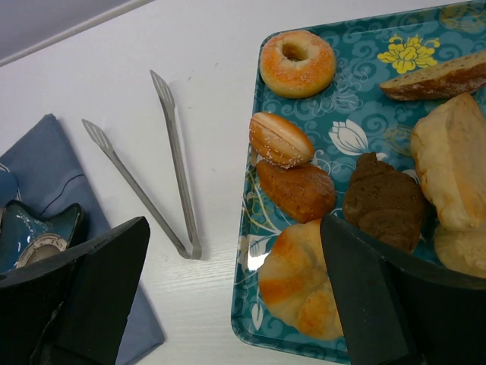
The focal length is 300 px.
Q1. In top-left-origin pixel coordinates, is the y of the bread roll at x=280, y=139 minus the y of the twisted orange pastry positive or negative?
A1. Negative

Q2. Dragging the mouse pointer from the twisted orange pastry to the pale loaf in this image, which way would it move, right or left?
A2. Right

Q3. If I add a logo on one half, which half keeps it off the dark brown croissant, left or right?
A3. Left

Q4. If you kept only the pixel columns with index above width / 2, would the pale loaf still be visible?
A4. Yes

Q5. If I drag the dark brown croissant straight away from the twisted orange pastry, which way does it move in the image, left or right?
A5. Right

